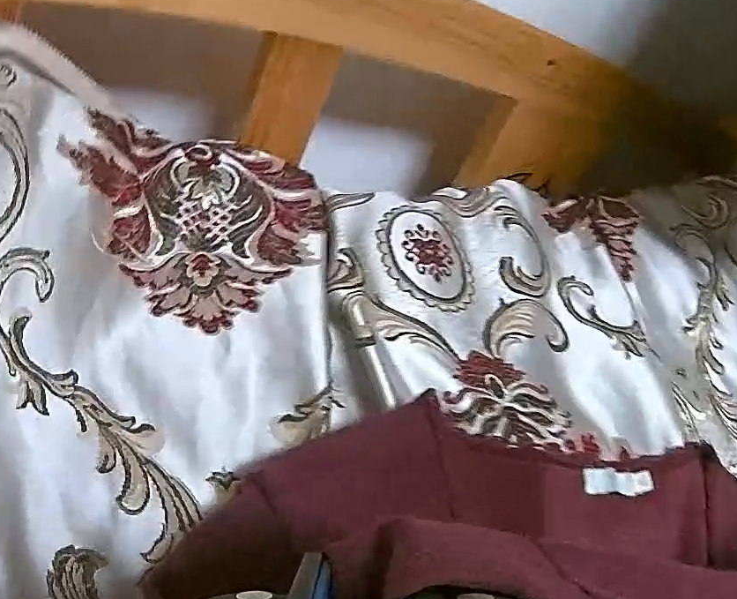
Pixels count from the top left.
- Of the spot at pixel (110,270) and the spot at pixel (522,236), which is a longer way from the camera?
- the spot at pixel (522,236)
- Report the depth value at the spot at pixel (90,152).
- 30.1 cm
- Identify whichever of the spot at pixel (678,190) and the spot at pixel (245,77) lies farther from the camera.
- the spot at pixel (678,190)
- Estimate how far from the lens the spot at pixel (2,272) is.
- 25.0 cm
- Looking at this photo, what's the depth of the spot at pixel (132,105)?
- 36.6 cm
- How far are the spot at pixel (2,272) and the spot at pixel (522,236) from each other?
- 32.3 cm
- Please estimate how far the spot at pixel (245,77) lies from the spot at pixel (110,270).
- 15.3 cm
- Distance of the spot at pixel (132,105) relative to the spot at pixel (678,190)?
- 42.0 cm
